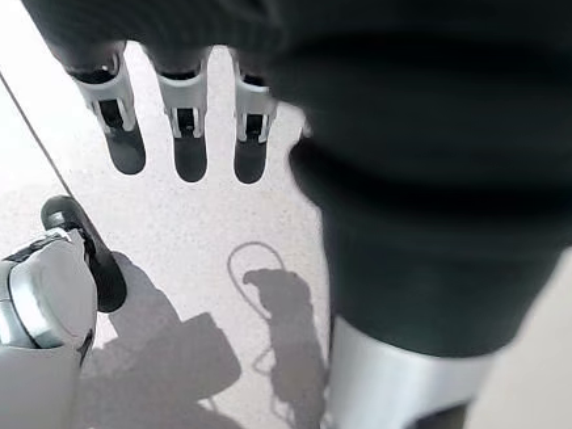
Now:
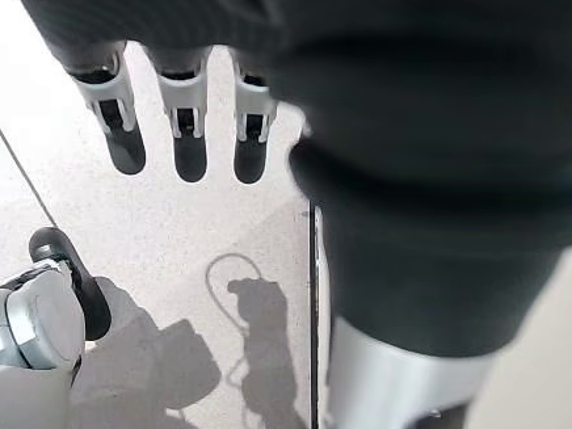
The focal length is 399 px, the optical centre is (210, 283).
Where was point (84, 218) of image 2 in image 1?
[98, 185]
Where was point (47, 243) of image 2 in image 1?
[60, 210]
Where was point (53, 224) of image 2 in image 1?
[68, 194]
